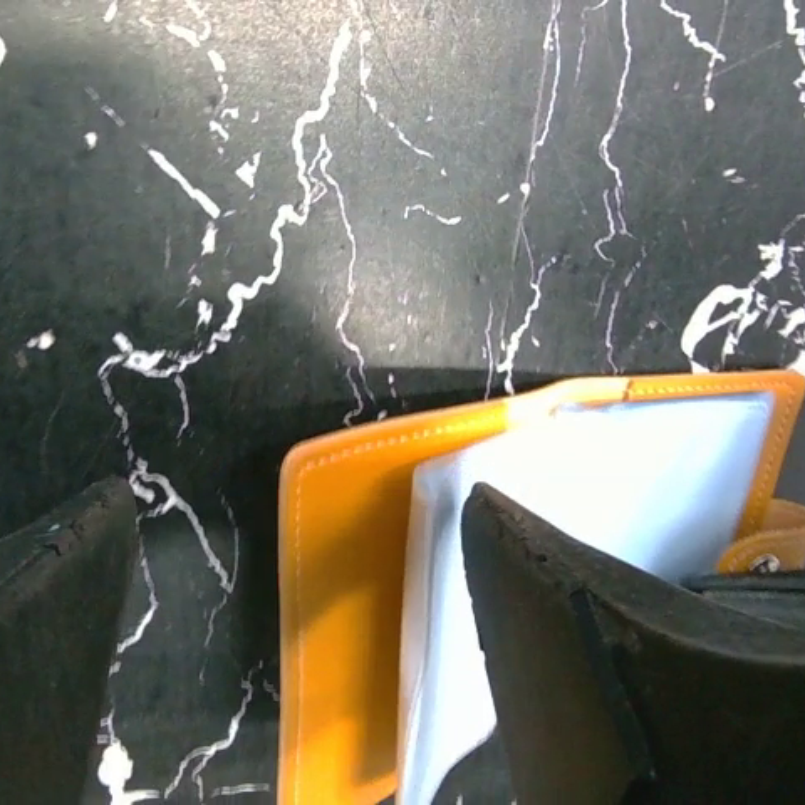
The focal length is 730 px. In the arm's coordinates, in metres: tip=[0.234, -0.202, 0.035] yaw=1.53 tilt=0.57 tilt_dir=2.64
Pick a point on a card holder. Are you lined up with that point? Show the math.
Card holder: pixel (347, 473)
Going straight down, the gripper lands at: (280, 469)
Gap right in the picture ≈ 0.015 m
Gap up in the picture ≈ -0.002 m
Picture right, in the arm's axes = (cos(yaw), sin(yaw)) = (cos(1.53), sin(1.53)) = (0.041, 0.999)
Picture up, in the arm's axes = (-sin(yaw), cos(yaw)) = (-0.999, 0.041)
Move = gap right × picture right + gap up × picture up = 0.015 × (0.041, 0.999) + (-0.002) × (-0.999, 0.041) = (0.003, 0.015) m
Target = tip + move = (0.234, -0.202) + (0.003, 0.015) = (0.237, -0.187) m
Distance to move = √(0.003² + 0.015²) = 0.015 m
Lined up (within 0.02 m)? 0.015 < 0.02, so yes
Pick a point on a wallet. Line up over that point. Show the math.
Wallet: pixel (673, 435)
Going straight down, the gripper lands at: (280, 469)
Gap right in the picture ≈ 0.106 m
Gap up in the picture ≈ -0.004 m
Picture right, in the arm's axes = (cos(yaw), sin(yaw)) = (cos(1.53), sin(1.53)) = (0.041, 0.999)
Picture up, in the arm's axes = (-sin(yaw), cos(yaw)) = (-0.999, 0.041)
Move = gap right × picture right + gap up × picture up = 0.106 × (0.041, 0.999) + (-0.004) × (-0.999, 0.041) = (0.008, 0.106) m
Target = tip + move = (0.234, -0.202) + (0.008, 0.106) = (0.242, -0.096) m
Distance to move = √(0.008² + 0.106²) = 0.106 m
Already lined up (within 0.02 m)? 0.106 ≥ 0.02, so no
